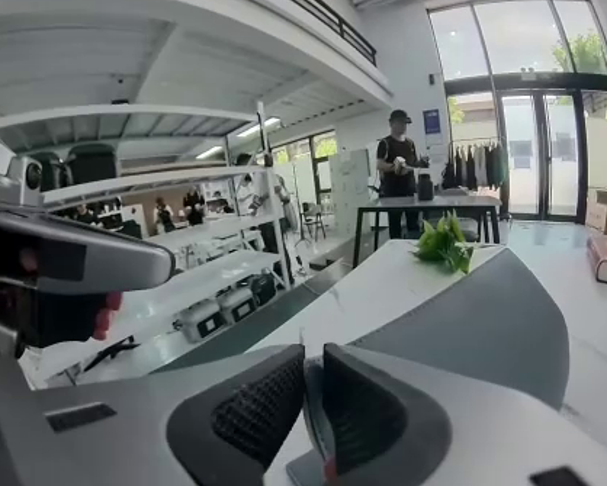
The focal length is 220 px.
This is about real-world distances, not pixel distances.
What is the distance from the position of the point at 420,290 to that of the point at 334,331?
0.188m

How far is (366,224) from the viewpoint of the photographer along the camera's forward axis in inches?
173.17

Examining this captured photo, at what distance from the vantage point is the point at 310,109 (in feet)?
13.740

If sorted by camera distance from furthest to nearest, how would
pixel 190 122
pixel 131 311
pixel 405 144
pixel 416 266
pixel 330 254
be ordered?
pixel 330 254
pixel 405 144
pixel 190 122
pixel 131 311
pixel 416 266

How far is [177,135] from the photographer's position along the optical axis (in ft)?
5.501

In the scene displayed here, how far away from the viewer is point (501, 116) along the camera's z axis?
104.85 inches

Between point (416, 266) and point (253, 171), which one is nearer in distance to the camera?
point (416, 266)

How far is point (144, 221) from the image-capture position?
450.5 cm

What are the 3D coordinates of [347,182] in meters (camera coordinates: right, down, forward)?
(0.907, -1.256, 4.351)

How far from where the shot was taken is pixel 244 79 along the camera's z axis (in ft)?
8.551

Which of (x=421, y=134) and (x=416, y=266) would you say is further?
(x=421, y=134)

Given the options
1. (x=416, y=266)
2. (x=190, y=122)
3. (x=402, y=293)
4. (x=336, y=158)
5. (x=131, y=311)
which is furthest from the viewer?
(x=336, y=158)

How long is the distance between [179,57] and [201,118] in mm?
1236

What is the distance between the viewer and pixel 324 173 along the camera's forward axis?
5224 mm

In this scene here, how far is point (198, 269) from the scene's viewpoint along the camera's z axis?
1.956 m

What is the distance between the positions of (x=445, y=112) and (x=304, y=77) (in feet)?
8.431

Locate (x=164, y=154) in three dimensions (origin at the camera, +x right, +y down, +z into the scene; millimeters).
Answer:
(-3549, -2216, 4871)

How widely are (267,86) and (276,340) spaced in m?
3.736

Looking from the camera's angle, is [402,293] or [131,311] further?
[131,311]

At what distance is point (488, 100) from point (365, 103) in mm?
2379

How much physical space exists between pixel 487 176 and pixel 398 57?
2832mm

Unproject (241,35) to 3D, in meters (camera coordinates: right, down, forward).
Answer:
(-0.569, -1.809, 1.451)

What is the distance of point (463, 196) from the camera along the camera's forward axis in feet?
5.479
